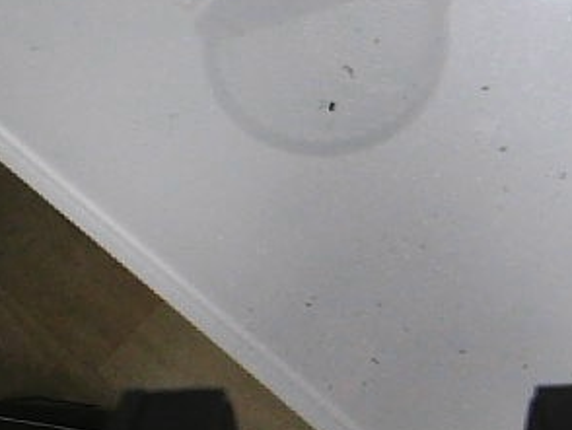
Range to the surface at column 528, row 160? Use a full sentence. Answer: Relative to the camera, the surface at column 528, row 160 sits at a depth of 34.5 cm.
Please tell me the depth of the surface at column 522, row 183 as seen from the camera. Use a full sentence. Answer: The image puts the surface at column 522, row 183 at a depth of 34.2 cm.
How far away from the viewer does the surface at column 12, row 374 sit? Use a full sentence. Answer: The surface at column 12, row 374 is at a depth of 120.8 cm.
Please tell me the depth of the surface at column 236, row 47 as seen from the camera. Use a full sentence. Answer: From where the picture was taken, the surface at column 236, row 47 is about 36.9 cm away.
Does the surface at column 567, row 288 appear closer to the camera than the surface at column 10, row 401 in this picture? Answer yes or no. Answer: yes
